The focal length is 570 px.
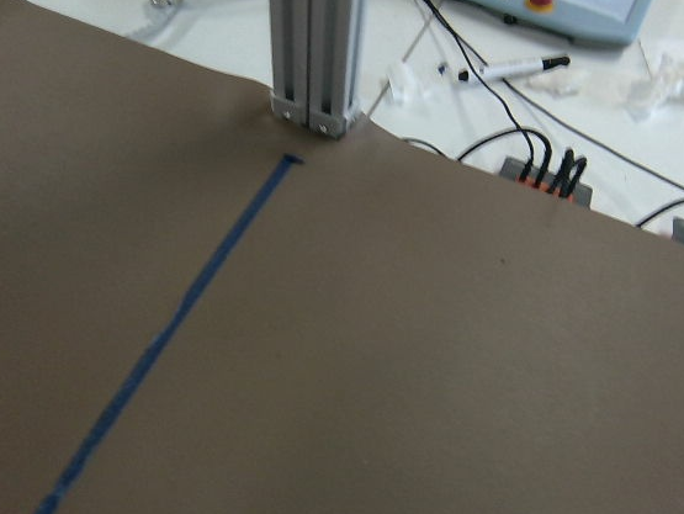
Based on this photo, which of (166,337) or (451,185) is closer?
(166,337)

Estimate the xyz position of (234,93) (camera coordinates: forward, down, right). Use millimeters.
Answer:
(489, -139, -91)

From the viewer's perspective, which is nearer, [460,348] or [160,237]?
[460,348]

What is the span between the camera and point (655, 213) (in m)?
0.557

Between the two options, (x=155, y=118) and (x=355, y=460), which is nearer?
(x=355, y=460)

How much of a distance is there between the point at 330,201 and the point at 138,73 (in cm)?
21.4

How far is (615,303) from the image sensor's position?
403mm

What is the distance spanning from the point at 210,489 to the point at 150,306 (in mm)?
128

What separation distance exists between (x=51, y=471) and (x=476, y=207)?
0.335m

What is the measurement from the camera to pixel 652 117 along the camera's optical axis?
651 millimetres

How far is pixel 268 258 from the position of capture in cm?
40.8

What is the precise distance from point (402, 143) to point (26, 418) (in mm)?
330

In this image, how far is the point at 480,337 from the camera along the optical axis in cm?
38.4

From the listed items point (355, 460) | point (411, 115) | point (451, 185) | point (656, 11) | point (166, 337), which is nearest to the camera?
point (355, 460)

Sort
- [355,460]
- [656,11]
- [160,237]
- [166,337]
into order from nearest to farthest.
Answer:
[355,460] < [166,337] < [160,237] < [656,11]

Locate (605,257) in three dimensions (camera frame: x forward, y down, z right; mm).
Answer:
(424, 0, 198)

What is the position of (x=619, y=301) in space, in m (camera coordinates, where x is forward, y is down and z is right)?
(0.404, 0.032, 0.199)

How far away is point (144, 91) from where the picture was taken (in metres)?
0.490

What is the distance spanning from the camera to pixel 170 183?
0.441 m

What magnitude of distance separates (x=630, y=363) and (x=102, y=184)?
401 mm

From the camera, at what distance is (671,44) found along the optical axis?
2.360 ft

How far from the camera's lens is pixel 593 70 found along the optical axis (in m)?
0.685
